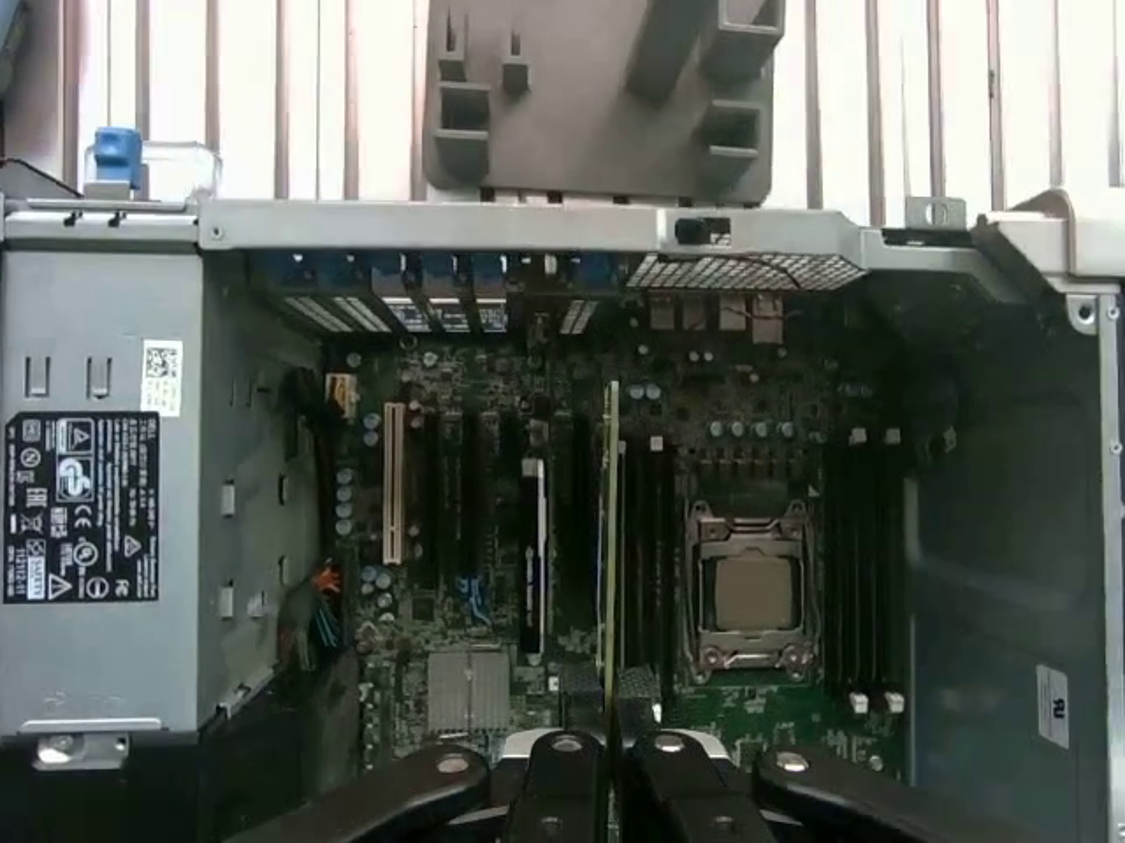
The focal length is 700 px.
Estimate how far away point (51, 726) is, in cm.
22.9
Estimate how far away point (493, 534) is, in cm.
38.4
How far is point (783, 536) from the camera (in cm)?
39.2
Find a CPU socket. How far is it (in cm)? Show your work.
Location: (751, 562)
Opposite edges: (747, 518), (754, 667)
Span in pixels = sqrt((754 - 747)**2 + (667 - 518)**2) = 149 px
Physical span ~ 8.3 cm
Depth = focal length * physical span / span in pixels = 700 * 8.3 / 149 = 39.0 cm
